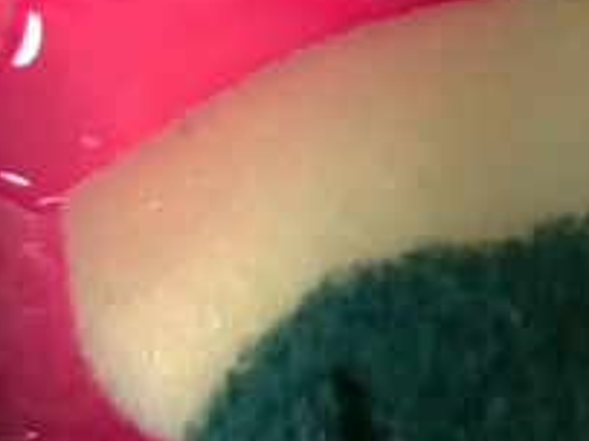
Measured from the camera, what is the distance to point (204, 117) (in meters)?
0.089

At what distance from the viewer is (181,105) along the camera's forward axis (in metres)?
0.090

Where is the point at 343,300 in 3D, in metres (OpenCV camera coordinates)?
(0.004, 0.006, 0.073)

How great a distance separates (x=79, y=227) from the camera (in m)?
0.091

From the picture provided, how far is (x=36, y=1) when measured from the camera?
86mm

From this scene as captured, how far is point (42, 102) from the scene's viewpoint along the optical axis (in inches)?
3.49

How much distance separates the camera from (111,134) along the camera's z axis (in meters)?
0.090

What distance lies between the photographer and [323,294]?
7.4 cm

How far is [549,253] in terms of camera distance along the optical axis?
72 millimetres

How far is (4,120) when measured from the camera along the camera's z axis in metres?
0.089
